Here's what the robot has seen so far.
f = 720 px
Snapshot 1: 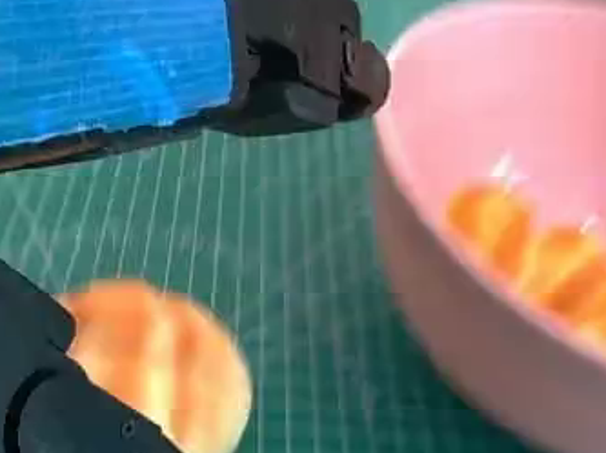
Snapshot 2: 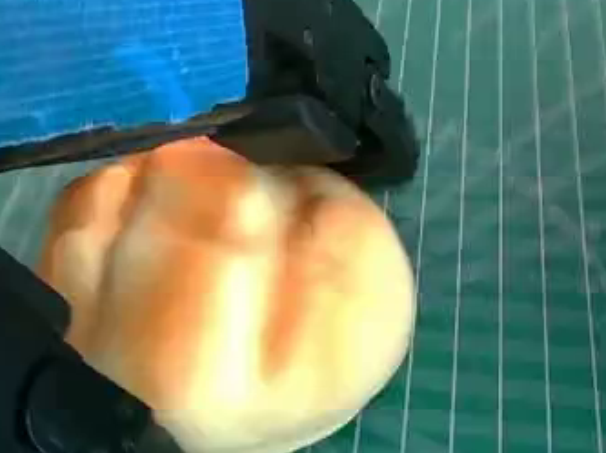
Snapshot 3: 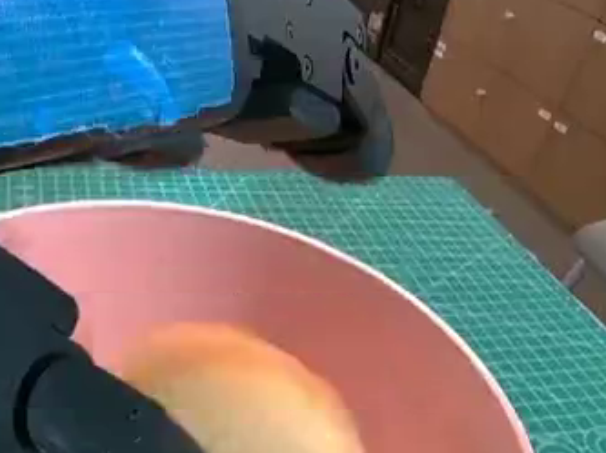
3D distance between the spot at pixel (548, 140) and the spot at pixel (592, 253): 96cm
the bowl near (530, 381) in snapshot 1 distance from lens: 18cm
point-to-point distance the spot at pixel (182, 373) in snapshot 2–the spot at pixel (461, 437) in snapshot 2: 6cm
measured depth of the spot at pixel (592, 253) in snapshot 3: 123cm
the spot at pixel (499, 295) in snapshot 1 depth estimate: 17cm
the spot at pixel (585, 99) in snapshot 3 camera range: 200cm
